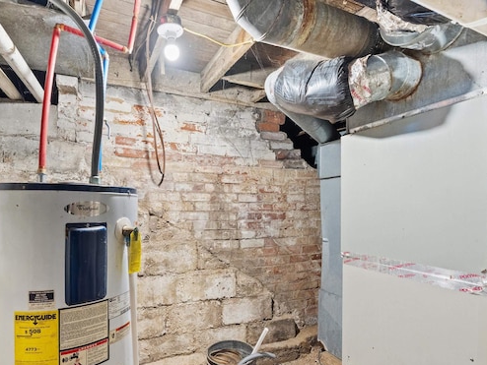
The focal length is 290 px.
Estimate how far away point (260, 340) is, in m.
1.949
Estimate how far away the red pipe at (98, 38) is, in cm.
139.8
